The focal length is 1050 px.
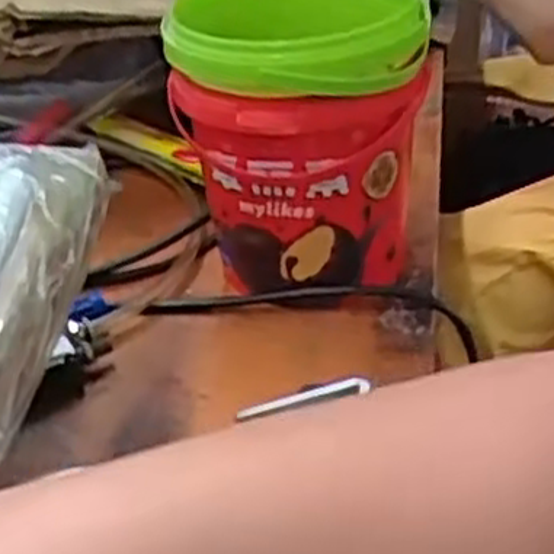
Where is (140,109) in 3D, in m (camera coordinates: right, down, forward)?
(-0.101, -0.123, 0.770)

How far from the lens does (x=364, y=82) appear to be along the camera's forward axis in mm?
497

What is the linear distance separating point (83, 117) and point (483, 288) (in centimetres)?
31.8

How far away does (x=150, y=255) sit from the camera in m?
0.624

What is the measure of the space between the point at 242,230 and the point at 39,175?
0.557 ft

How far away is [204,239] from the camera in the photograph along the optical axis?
63.9 cm

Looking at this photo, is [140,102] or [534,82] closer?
[140,102]

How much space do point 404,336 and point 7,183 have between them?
23.5cm

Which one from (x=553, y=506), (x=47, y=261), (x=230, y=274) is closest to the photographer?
(x=553, y=506)

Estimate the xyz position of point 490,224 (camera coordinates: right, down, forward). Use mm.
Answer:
(157, -38, 769)

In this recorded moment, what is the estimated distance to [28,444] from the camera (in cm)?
50.6

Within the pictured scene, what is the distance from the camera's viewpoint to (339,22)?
621mm

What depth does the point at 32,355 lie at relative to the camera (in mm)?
351

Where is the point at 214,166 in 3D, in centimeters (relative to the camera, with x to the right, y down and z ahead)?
(-3.3, -5.8, 54.6)

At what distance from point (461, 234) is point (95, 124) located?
0.282 metres

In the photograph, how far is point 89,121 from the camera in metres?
0.781

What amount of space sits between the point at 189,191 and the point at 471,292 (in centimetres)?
21.2

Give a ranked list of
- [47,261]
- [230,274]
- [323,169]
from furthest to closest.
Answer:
1. [230,274]
2. [323,169]
3. [47,261]

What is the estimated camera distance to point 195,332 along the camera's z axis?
0.568 meters

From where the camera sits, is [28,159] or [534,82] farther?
[534,82]

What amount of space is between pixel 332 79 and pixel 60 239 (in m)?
0.168

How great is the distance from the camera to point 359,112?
50.6 cm

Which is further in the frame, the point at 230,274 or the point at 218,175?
the point at 230,274
